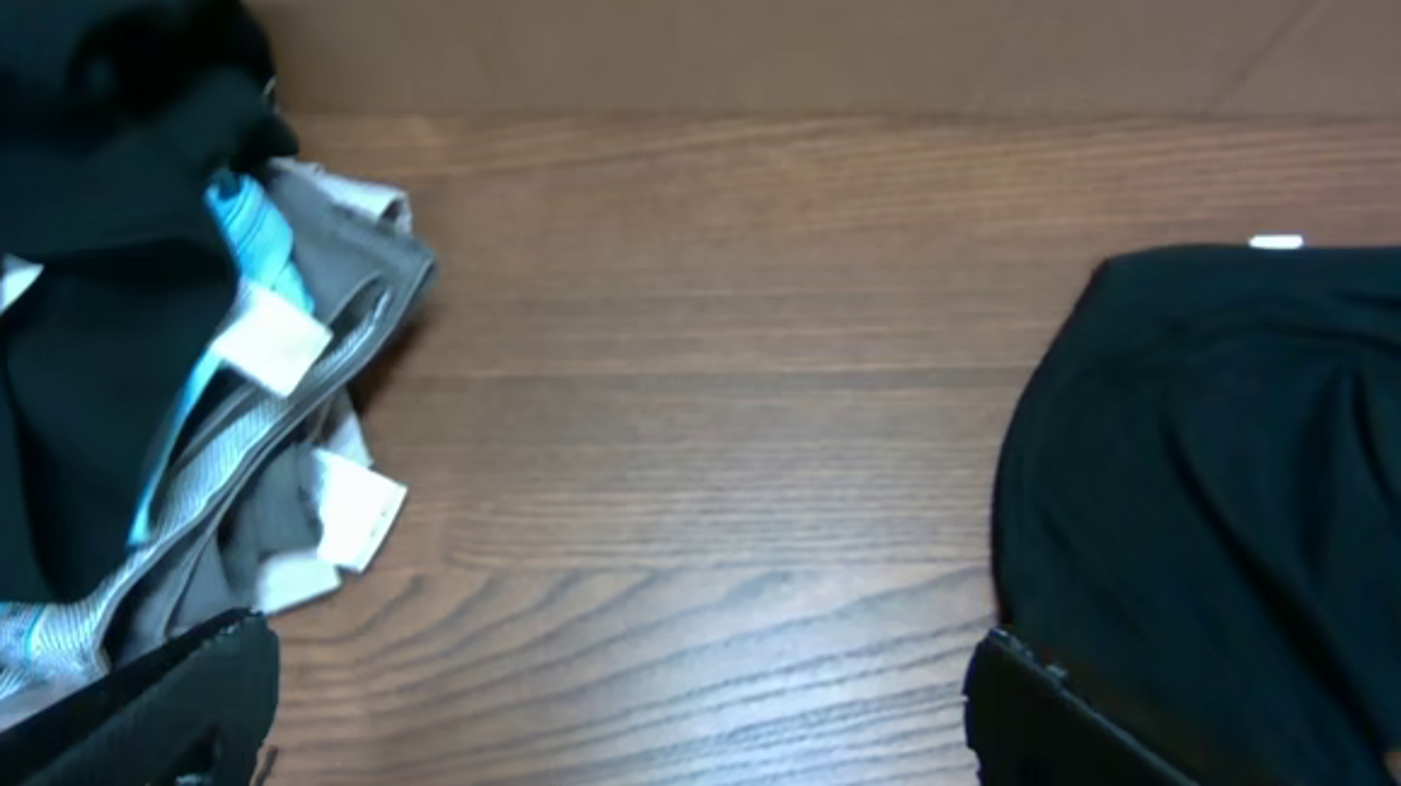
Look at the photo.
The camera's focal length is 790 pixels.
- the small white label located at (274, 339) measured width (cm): 3
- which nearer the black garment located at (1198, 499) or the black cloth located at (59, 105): black cloth
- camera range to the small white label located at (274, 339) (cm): 25
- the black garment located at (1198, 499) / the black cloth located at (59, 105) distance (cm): 43
